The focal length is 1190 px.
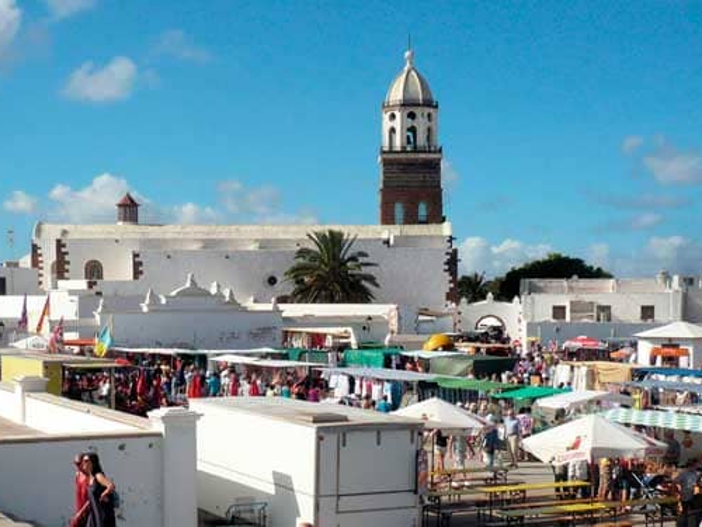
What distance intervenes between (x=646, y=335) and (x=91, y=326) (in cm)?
2014

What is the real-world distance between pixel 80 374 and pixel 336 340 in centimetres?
1904

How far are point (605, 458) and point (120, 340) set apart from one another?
26.8 meters

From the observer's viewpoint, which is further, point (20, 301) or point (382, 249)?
point (382, 249)

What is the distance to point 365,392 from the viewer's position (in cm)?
2883

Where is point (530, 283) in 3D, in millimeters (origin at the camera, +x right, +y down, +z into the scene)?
(9307, 1022, 61657)

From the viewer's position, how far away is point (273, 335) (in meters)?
44.9

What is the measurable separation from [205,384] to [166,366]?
227 inches

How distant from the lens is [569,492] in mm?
17897

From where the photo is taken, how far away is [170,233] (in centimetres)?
6280

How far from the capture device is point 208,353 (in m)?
35.8

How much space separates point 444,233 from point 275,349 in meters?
25.0

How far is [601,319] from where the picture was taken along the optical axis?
57045 millimetres

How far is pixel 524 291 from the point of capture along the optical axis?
6085 centimetres

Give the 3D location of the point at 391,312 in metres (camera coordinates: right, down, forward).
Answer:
(1.66, 2.03, 49.17)

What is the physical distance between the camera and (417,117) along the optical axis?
223ft

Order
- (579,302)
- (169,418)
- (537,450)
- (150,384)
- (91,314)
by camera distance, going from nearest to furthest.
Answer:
(169,418), (537,450), (150,384), (91,314), (579,302)

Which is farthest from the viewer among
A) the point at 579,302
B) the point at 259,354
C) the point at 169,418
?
the point at 579,302

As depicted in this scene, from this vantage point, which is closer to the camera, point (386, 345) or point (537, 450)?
point (537, 450)

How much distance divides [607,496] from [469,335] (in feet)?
112

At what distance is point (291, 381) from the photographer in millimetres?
31392

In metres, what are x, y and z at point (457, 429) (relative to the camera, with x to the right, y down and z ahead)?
(1.68, 2.63, 18.82)

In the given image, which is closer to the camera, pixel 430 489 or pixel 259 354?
pixel 430 489
